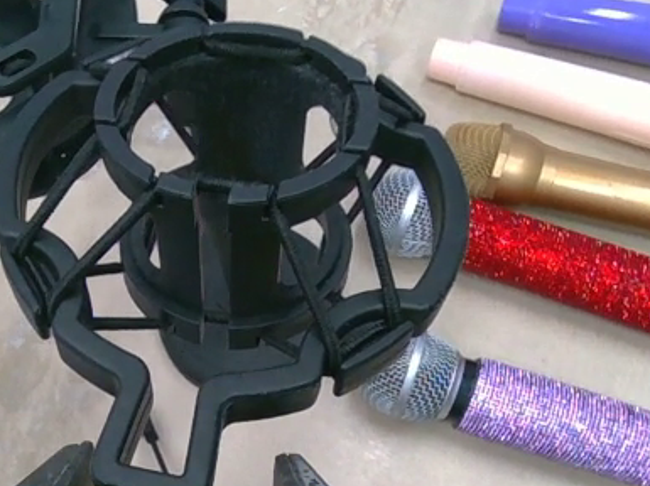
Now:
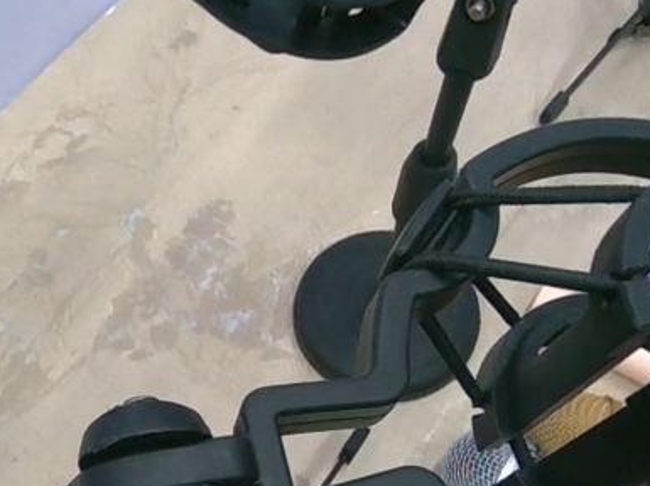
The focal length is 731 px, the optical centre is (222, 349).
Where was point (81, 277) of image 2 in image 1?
hidden
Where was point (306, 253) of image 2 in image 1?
hidden
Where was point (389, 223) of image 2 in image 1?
hidden
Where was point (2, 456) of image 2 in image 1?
out of view
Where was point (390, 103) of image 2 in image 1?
out of view
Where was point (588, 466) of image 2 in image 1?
on the gripper
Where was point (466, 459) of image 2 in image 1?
[379, 196]
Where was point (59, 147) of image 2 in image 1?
out of view
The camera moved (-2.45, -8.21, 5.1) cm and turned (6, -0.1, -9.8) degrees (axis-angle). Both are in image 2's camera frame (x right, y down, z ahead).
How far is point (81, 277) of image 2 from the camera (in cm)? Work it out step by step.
In image 1: hidden, so can't triangulate
Depth by eye ≈ 46.8 cm
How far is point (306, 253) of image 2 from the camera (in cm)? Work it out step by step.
In image 1: hidden, so can't triangulate
Depth by eye ≈ 46.6 cm
